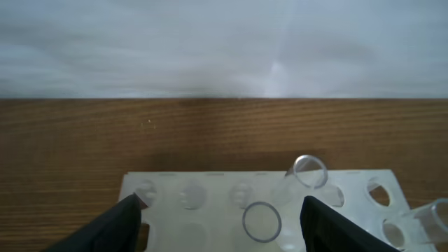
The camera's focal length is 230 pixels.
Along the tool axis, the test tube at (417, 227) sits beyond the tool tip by 1.0 inches.
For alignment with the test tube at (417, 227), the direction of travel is right.
